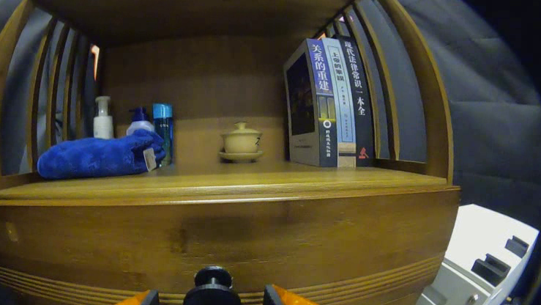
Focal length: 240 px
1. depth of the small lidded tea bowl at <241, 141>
49.0 cm
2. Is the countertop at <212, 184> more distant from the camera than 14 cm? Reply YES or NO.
YES
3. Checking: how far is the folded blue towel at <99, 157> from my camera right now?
27.3 cm
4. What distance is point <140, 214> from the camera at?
17.2 cm
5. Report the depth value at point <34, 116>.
24.4 cm
